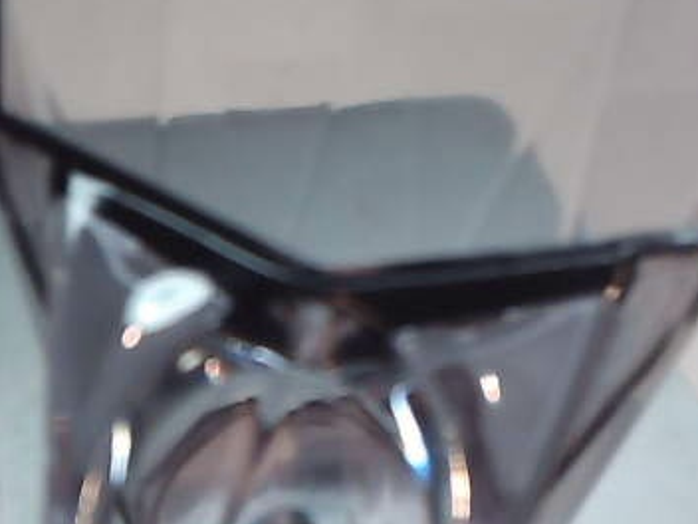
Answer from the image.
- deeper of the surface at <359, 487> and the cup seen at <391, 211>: cup seen at <391, 211>
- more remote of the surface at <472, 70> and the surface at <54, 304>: surface at <472, 70>
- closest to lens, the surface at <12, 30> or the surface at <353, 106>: surface at <353, 106>
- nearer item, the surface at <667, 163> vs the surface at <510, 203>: surface at <510, 203>
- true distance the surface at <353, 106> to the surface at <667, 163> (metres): 0.101
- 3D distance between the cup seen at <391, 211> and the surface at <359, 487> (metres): 0.082
